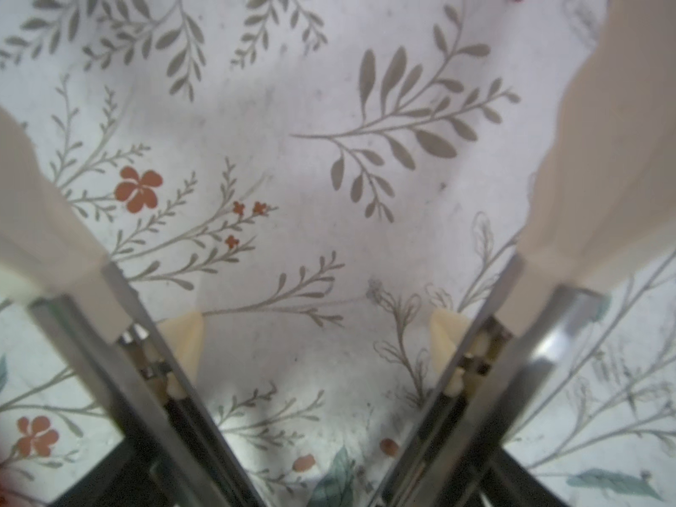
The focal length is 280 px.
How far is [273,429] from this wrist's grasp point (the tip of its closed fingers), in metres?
0.015

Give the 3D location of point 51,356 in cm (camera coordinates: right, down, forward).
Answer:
(-9.7, 3.3, 8.7)

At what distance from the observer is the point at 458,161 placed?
0.092 m

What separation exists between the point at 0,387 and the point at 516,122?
0.188 metres

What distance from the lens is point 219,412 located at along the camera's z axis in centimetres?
9.5

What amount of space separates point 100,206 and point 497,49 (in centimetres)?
13.0

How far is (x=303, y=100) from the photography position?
84 millimetres

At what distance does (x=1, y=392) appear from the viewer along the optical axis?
86 mm

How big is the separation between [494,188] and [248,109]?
8.0cm

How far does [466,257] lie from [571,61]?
6.2cm

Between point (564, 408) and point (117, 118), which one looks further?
point (564, 408)

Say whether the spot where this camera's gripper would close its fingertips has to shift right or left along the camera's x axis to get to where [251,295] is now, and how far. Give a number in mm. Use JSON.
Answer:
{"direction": "left", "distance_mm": 18}

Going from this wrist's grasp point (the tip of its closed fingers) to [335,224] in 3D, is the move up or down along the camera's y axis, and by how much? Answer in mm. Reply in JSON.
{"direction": "up", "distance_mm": 57}

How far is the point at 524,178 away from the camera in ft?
0.310

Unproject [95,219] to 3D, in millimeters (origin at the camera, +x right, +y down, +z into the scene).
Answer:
(-77, -10, 82)

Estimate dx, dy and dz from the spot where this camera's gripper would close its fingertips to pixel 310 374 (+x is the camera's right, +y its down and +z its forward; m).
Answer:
(0.001, -0.010, 0.002)

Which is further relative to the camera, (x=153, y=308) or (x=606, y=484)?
(x=606, y=484)

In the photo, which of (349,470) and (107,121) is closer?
(107,121)

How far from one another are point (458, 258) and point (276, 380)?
0.071 meters

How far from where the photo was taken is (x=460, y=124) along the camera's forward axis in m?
0.090

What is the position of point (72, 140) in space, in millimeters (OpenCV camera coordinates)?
(-82, -33, 79)

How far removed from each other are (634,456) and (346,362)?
0.107 m

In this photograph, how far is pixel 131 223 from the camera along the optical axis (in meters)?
0.084

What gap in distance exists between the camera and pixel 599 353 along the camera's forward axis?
106 mm

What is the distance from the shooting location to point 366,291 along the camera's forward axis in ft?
0.310
